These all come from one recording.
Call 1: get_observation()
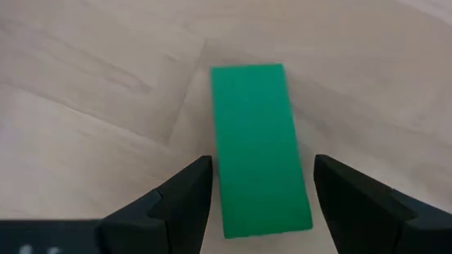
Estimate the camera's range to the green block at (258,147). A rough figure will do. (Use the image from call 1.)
approximately 92 mm
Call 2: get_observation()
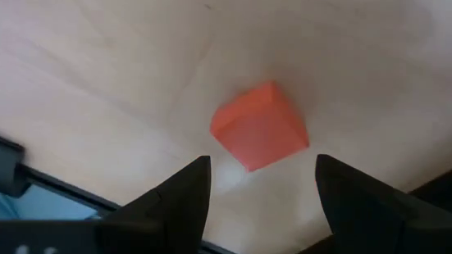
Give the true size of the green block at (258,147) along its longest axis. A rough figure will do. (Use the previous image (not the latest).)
approximately 61 mm
